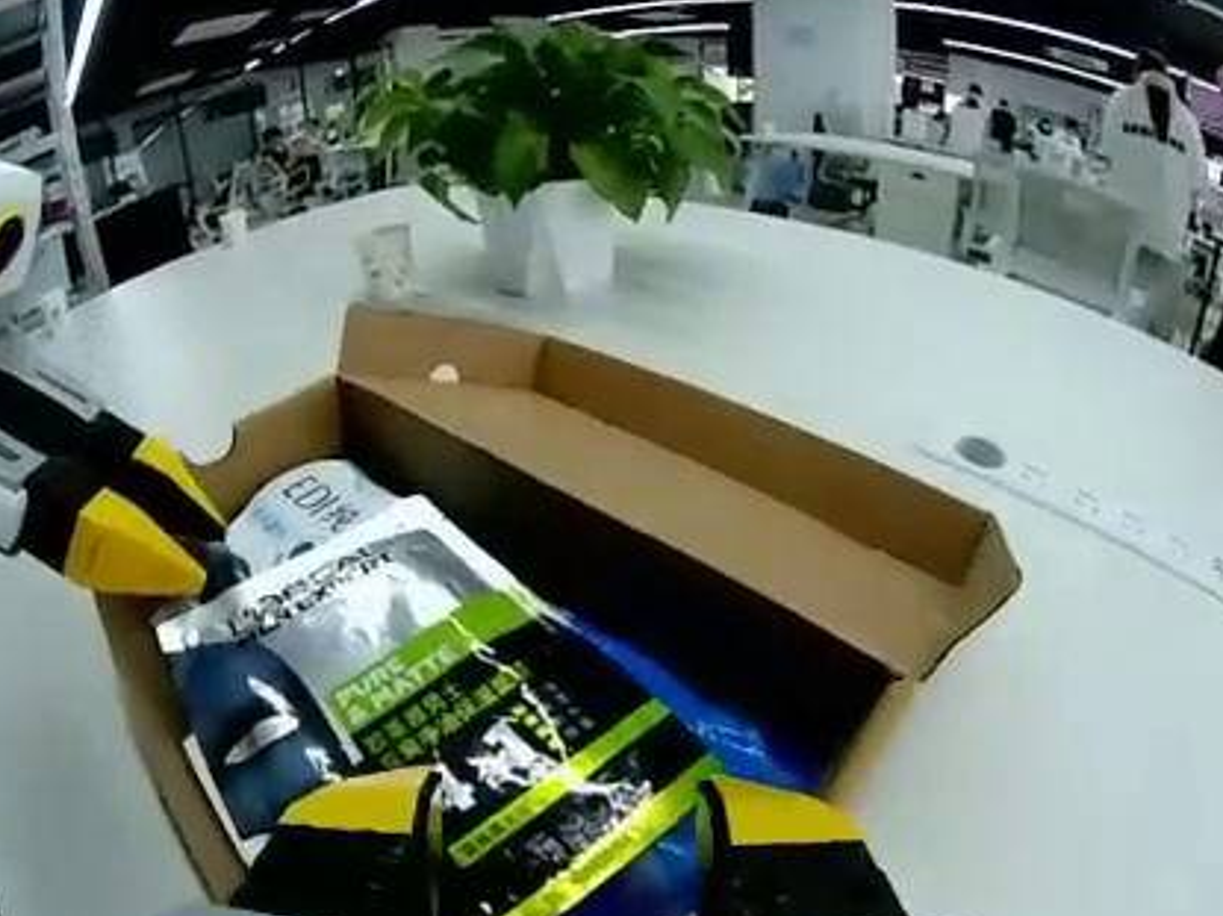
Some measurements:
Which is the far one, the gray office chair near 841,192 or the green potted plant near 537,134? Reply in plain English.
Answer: Of the pair the gray office chair near 841,192 and the green potted plant near 537,134, the one farther out is the gray office chair.
